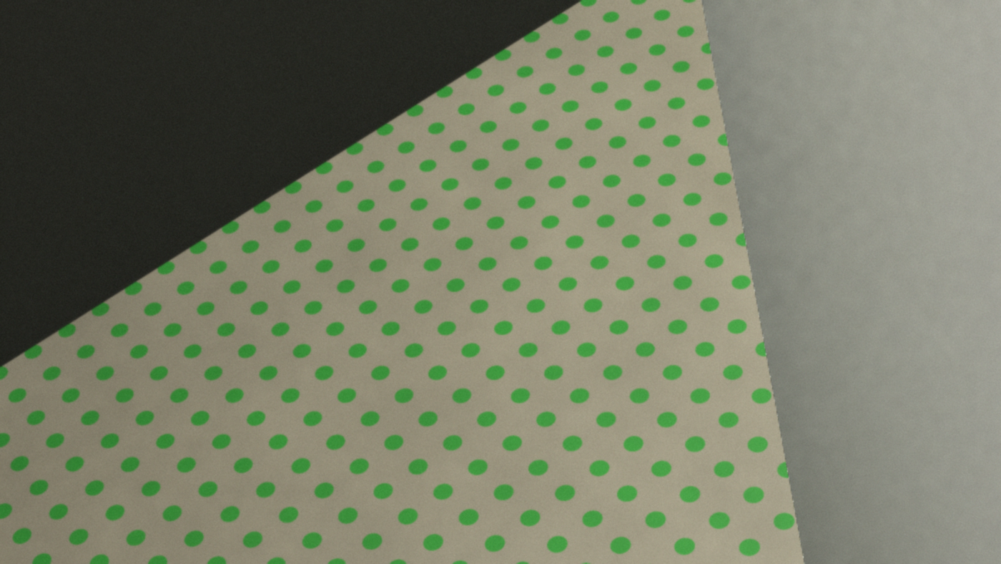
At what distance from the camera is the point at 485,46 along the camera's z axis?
1.128m

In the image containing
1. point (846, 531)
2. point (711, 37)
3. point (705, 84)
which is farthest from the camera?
point (705, 84)

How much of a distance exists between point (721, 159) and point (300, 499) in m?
0.264

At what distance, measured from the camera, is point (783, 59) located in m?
0.275

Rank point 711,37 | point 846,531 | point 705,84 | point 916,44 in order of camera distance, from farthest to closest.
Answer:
point 705,84 > point 846,531 > point 711,37 > point 916,44

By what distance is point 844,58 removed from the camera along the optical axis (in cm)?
26.9

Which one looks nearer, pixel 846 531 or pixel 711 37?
pixel 711 37

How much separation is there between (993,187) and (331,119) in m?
0.824

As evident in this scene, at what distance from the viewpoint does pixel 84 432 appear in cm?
100.6

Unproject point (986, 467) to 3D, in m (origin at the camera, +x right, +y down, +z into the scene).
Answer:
(0.069, 0.026, 0.315)

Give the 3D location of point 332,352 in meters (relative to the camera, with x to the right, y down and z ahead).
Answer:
(-0.077, 0.032, 1.014)

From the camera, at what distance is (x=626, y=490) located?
931mm

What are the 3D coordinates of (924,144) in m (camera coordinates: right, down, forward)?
(0.053, -0.017, 0.276)

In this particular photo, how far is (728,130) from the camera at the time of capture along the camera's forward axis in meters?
0.299

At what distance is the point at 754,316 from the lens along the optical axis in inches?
38.79

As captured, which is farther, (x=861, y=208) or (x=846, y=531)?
(x=846, y=531)

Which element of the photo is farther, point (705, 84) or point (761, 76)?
point (705, 84)

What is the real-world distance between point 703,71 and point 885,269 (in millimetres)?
817

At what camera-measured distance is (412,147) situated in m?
1.099

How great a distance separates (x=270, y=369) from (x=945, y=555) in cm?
70.5

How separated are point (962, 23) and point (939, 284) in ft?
0.139

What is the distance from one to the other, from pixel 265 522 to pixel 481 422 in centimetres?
10.3

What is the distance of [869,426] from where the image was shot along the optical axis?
31.6cm
